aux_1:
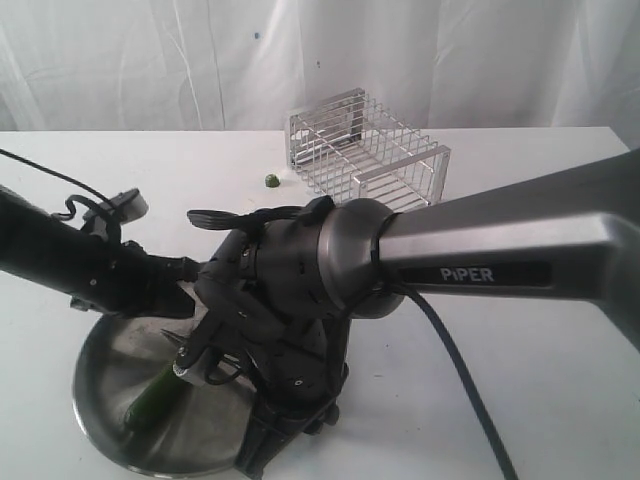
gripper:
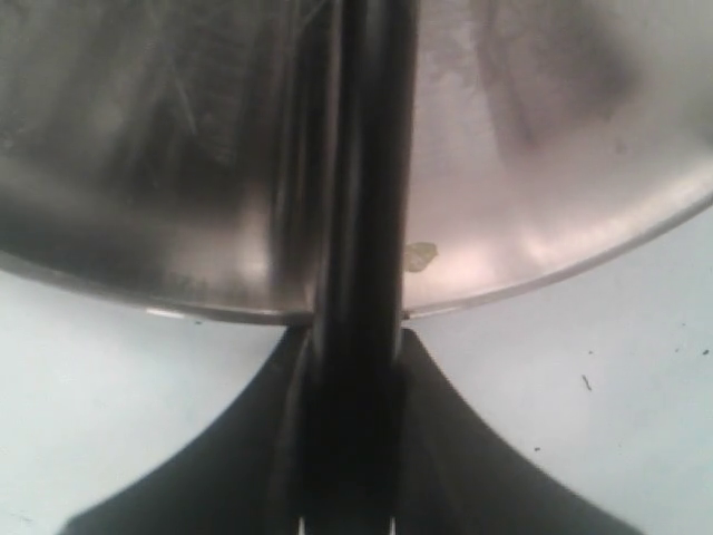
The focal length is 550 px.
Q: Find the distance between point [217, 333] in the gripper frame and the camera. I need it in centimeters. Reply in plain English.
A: Approximately 12.9 cm.
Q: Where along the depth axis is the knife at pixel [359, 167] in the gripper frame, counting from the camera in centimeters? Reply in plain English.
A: About 10.5 cm.
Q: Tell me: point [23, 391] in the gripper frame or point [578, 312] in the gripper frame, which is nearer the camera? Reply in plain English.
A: Point [23, 391] in the gripper frame, I think.
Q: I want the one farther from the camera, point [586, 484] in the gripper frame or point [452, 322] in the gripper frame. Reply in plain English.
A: Probably point [586, 484] in the gripper frame.
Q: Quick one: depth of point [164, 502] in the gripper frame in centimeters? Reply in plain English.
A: The camera is 6.2 cm from point [164, 502] in the gripper frame.
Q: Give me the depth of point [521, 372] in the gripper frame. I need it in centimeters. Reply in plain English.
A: 15.4 cm, roughly.
